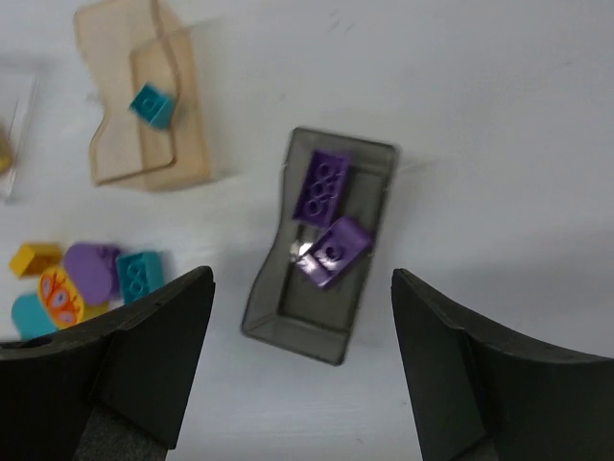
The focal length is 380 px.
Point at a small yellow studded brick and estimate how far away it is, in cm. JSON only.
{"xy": [33, 258], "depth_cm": 36.2}
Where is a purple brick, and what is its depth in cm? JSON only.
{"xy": [342, 244], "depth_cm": 30.5}
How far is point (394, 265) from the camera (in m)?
0.32
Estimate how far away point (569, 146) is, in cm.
29.6
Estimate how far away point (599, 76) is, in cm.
29.5
